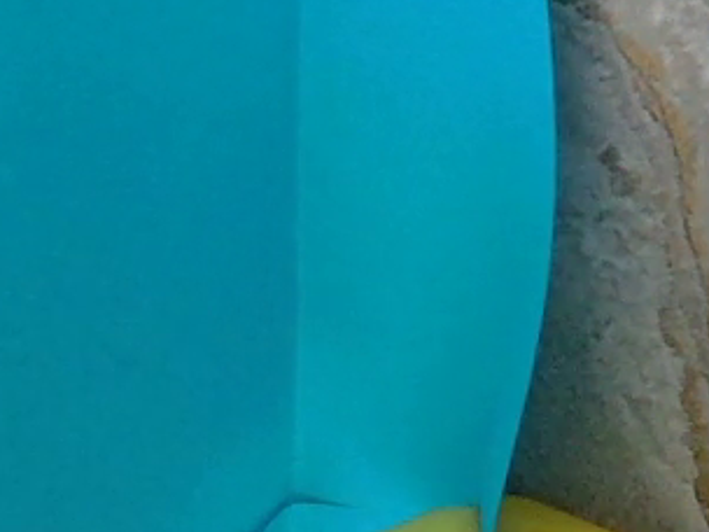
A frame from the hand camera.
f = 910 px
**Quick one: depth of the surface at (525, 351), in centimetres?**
8.2 cm

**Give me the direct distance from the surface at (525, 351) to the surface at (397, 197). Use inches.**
0.7 in

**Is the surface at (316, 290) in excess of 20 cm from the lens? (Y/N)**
N

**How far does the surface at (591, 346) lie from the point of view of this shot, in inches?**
3.2 in

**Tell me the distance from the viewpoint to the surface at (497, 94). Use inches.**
3.0 in

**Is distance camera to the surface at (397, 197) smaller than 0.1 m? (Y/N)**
Y

